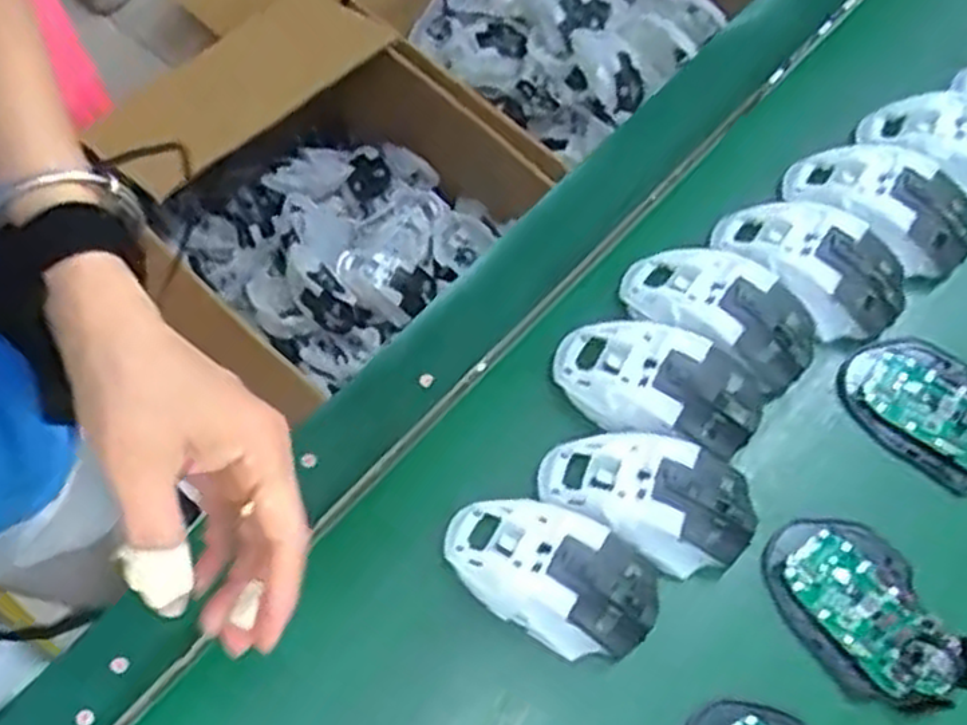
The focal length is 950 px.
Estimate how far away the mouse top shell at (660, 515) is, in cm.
51.8
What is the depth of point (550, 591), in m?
0.486
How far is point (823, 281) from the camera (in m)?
0.559
